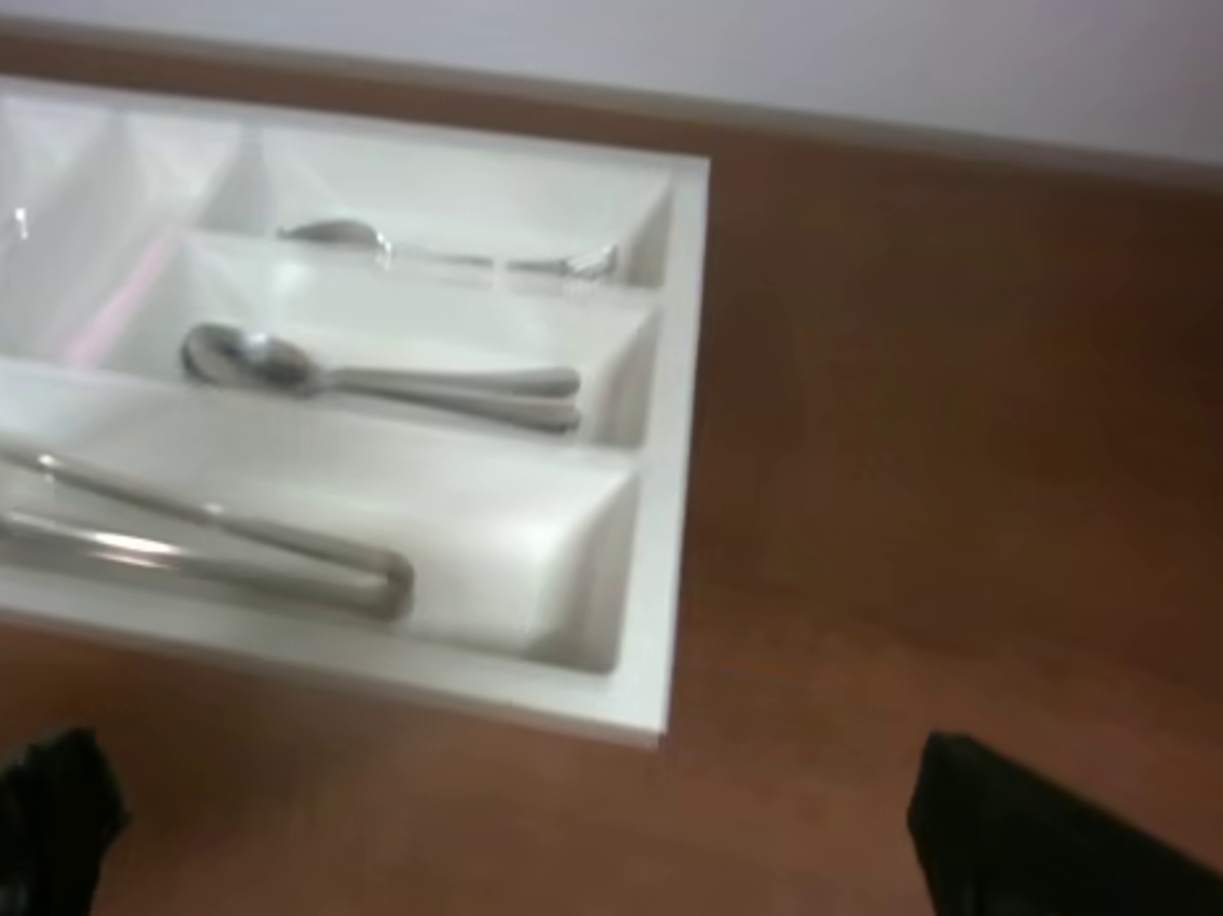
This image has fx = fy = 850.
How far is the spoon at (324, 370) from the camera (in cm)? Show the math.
Actual size ≈ 18.8 cm
Endpoints: (182, 352), (569, 402)
Size in the image = √((569 − 182)² + (402 − 352)²) = 390 px
Distance = focal length × actual size ÷ size in the image = 850 × 18.8 ÷ 390 = 41.0 cm
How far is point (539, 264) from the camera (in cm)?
48.1
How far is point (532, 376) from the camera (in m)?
0.427
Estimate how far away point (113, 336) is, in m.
0.386
